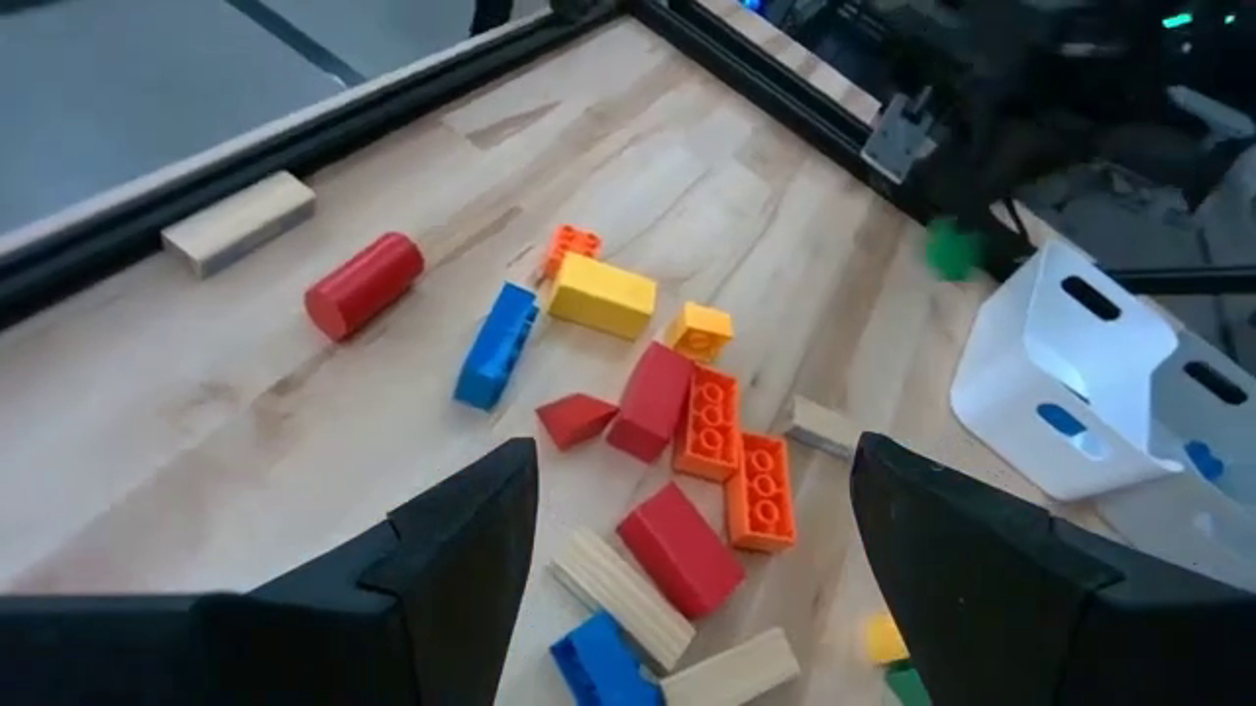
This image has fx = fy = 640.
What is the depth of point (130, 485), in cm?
26.5
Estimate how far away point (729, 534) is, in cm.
36.0
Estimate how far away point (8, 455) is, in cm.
25.5
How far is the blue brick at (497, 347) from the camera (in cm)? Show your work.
Real size ≈ 7.1 cm
Edge pixels: (469, 405), (526, 291)
Size in the image = √((526 - 469)² + (405 - 291)²) = 127 px
Depth = focal length × real size / size in the image = 640 × 7.1 / 127 = 35.8 cm
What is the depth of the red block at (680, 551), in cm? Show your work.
Real size ≈ 6.0 cm
Edge pixels: (642, 505), (722, 602)
Size in the image = √((722 - 642)² + (602 - 505)²) = 126 px
Depth = focal length × real size / size in the image = 640 × 6.0 / 126 = 30.5 cm
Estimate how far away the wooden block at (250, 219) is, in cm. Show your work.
Real size ≈ 7.7 cm
Edge pixels: (178, 256), (310, 190)
Size in the image = √((310 - 178)² + (256 - 190)²) = 148 px
Depth = focal length × real size / size in the image = 640 × 7.7 / 148 = 33.3 cm
